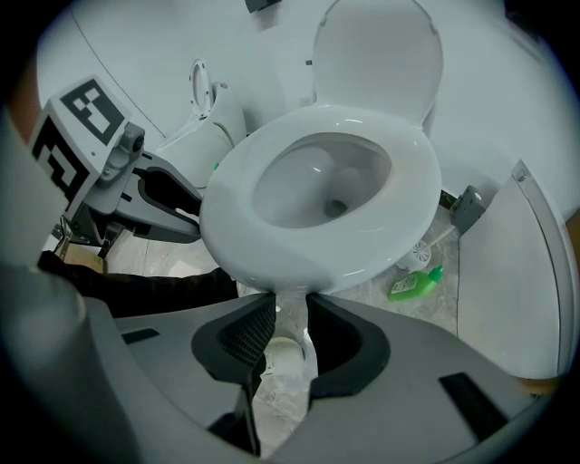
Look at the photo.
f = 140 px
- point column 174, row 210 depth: 118 mm.
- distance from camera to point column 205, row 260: 600 mm.
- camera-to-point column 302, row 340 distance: 391 mm.
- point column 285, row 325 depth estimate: 421 mm.
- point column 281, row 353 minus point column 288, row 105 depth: -384 mm.
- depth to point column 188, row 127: 746 mm.
